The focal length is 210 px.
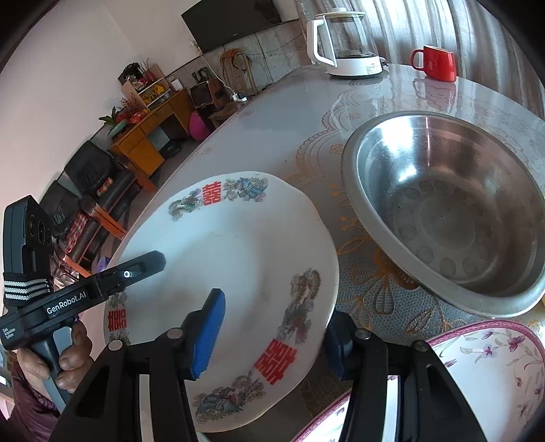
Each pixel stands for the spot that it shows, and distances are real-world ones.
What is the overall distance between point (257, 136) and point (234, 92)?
188.8 cm

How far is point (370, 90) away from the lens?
27.2cm

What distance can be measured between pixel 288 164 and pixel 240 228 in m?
0.101

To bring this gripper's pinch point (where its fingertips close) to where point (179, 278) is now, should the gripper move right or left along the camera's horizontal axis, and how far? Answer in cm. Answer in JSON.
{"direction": "left", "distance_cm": 7.3}

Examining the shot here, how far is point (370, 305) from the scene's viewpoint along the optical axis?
0.113 m

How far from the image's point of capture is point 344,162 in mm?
114

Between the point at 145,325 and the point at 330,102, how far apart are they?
1.244ft

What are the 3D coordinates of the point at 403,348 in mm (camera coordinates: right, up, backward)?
(55, -45, -63)

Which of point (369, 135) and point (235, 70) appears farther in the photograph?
point (235, 70)

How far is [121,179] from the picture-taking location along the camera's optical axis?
5.935ft

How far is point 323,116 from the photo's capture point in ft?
0.843

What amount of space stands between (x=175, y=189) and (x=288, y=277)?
0.232 meters

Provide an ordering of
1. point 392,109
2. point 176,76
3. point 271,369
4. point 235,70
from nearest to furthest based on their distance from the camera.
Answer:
point 271,369, point 392,109, point 235,70, point 176,76

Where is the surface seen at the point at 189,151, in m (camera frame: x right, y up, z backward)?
(-0.942, 1.032, -2.257)

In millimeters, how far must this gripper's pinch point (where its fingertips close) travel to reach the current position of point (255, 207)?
63

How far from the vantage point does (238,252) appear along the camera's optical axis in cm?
15.3

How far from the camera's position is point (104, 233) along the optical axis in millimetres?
1956

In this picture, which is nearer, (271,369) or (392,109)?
(271,369)

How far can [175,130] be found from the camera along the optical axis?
7.586 ft

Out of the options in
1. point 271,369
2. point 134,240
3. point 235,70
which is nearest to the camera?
point 271,369

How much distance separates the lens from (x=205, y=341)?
0.076 meters

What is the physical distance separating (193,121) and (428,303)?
8.629 feet

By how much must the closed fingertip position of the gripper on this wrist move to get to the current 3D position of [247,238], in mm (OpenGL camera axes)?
(-16, 35, -22)

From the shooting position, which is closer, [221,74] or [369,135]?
[369,135]

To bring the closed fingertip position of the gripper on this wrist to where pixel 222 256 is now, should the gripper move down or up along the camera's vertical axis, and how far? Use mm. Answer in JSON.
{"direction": "up", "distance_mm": 21}

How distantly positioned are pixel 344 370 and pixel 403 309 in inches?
2.74

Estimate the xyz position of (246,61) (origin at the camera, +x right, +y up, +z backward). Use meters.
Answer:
(-0.197, 1.613, -1.402)
